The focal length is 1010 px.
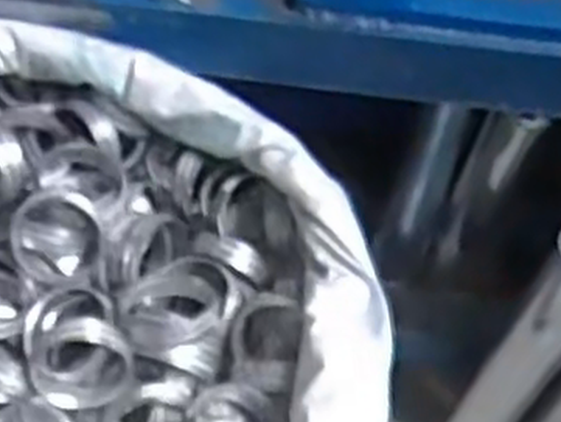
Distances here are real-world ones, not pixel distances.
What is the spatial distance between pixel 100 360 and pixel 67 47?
20.1 centimetres

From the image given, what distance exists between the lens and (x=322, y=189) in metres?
0.58

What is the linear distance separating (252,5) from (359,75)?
0.09 meters

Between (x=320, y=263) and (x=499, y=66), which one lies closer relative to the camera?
(x=320, y=263)

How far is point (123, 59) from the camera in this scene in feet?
2.05

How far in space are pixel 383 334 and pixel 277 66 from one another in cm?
21.4

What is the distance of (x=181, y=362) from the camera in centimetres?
56.9

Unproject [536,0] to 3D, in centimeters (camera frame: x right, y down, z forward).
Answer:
(15.4, -12.9, 65.2)

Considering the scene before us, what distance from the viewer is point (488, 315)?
3.126ft

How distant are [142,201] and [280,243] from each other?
0.10 metres

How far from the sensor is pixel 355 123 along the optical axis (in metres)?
0.94

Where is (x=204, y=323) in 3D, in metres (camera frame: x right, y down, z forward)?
(-0.043, 0.063, 0.575)

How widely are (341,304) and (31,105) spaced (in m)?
0.26

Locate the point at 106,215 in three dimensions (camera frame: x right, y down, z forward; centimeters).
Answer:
(-10.5, 0.3, 60.7)

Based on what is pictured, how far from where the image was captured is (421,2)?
64.1cm

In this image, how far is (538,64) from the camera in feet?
2.14

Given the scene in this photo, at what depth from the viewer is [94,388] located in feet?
1.93

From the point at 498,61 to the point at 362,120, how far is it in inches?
11.56

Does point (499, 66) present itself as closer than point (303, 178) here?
No

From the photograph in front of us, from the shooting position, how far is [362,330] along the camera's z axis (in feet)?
1.77

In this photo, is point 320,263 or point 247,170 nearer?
point 320,263
